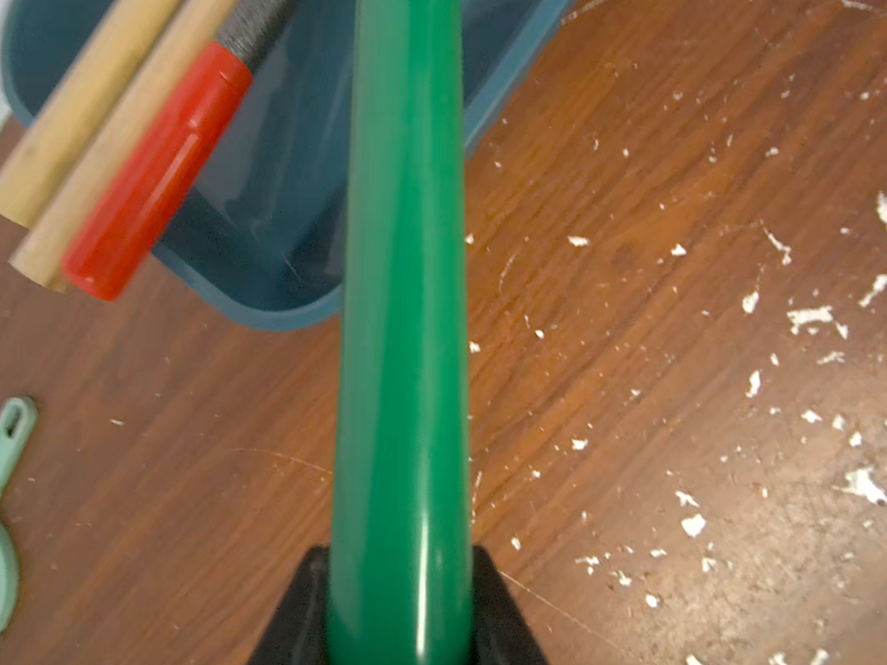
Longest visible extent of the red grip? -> 0.111m
